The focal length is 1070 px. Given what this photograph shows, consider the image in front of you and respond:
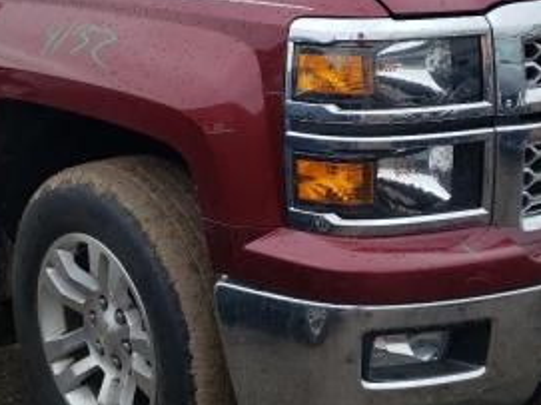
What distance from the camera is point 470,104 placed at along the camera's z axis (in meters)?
2.09

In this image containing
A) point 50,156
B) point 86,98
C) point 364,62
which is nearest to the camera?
point 364,62

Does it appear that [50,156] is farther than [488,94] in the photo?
Yes

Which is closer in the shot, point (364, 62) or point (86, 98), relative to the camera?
point (364, 62)

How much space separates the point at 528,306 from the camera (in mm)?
2147

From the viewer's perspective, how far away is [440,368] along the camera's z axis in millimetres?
2190

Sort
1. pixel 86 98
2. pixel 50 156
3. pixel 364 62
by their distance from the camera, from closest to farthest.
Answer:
1. pixel 364 62
2. pixel 86 98
3. pixel 50 156

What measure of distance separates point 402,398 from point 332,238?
35cm

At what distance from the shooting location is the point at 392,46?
2.06 m

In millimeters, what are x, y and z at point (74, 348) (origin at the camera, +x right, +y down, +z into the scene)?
(-514, 382, 2809)

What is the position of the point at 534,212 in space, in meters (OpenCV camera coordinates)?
(0.54, 0.02, 2.24)

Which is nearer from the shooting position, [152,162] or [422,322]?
[422,322]

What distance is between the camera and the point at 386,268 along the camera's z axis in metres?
2.06

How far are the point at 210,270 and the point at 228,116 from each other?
1.24 feet

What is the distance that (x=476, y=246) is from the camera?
2119 mm

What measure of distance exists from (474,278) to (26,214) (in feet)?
4.06

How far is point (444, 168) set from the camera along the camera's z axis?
2.13 meters

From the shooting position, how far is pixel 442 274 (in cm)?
207

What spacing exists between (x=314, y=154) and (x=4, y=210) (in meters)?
1.30

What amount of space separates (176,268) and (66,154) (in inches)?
30.5

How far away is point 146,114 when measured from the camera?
2.35 metres

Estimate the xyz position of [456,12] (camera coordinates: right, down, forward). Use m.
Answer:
(0.36, -0.37, 2.09)

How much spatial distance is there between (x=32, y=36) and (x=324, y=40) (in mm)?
942
